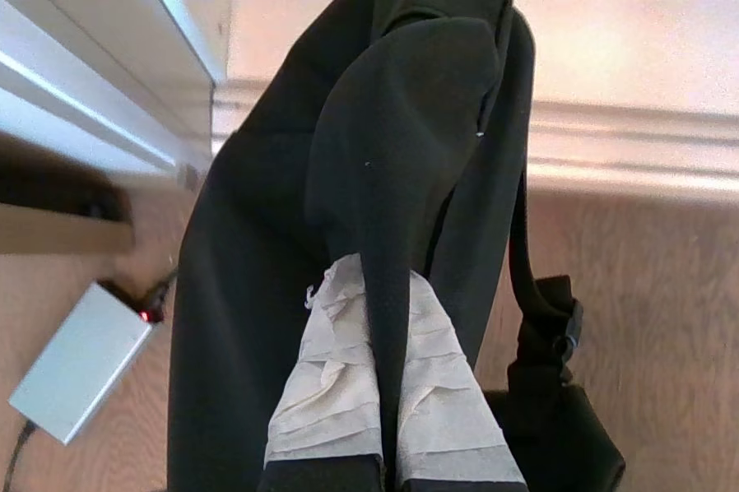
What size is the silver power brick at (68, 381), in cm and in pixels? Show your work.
True span: about 21.1 cm
Edge pixels: (36, 426), (125, 303)
Span in the image = sqrt((125 - 36)^2 + (426 - 303)^2) = 152 px
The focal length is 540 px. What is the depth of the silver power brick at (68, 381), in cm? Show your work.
Depth = focal length * true span / span in the image = 540 * 21.1 / 152 = 75.0 cm
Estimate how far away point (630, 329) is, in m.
0.774
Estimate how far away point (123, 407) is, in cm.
77.7
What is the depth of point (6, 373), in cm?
77.2
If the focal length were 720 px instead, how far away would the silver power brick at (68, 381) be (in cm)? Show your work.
Depth = focal length * true span / span in the image = 720 * 21.1 / 152 = 99.9 cm
